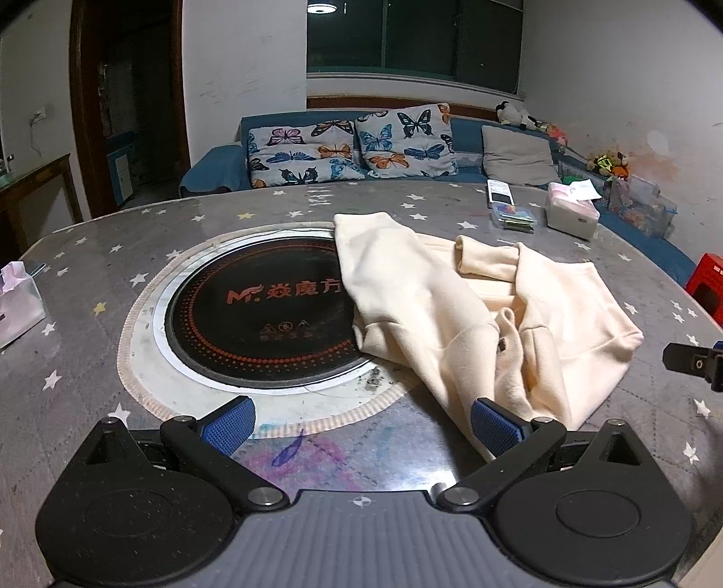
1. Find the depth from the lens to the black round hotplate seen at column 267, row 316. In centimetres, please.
28.8 cm
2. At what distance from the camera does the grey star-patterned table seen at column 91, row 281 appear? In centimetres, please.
32.4 cm
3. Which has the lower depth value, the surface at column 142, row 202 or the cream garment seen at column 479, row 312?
The cream garment seen at column 479, row 312
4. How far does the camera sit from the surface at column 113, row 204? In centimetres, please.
198.5 cm
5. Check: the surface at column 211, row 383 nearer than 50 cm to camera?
Yes
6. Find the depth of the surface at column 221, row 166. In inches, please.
50.2 in
